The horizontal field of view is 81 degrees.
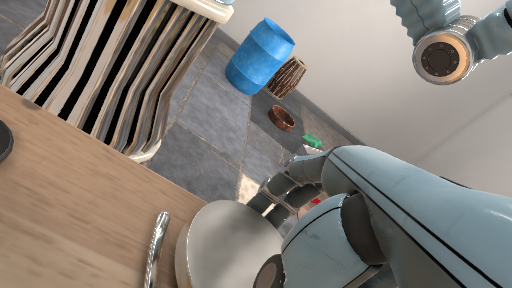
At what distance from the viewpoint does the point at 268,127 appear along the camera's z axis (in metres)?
2.604

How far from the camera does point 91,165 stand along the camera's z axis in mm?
191

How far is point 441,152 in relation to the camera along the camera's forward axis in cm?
382.4

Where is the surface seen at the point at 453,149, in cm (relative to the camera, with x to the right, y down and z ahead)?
(243.7, 6.8, 370.4)

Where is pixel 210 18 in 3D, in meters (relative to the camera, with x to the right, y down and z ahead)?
(-0.072, -0.199, 0.475)

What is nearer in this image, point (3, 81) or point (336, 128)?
point (3, 81)

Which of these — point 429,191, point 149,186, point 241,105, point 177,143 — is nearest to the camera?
point 429,191

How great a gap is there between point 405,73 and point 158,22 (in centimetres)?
357.2

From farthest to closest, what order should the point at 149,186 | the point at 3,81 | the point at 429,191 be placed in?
the point at 3,81 > the point at 149,186 > the point at 429,191

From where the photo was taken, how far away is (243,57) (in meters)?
2.572

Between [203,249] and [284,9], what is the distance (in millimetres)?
3314

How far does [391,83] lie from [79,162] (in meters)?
3.790

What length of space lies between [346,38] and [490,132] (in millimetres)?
1984

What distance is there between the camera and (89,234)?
162 millimetres

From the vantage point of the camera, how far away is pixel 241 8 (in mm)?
3149

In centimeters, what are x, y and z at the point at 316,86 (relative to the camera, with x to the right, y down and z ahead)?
(72.0, -68.5, 357.3)

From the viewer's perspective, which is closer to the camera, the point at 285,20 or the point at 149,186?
the point at 149,186

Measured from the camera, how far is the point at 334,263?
10.1 cm

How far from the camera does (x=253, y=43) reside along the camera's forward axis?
2.508 metres

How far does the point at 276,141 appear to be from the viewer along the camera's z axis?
2519 mm

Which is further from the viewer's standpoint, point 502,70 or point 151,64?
point 502,70

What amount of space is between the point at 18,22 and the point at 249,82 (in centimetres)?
161.1

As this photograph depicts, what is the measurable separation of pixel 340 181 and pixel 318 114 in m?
3.732
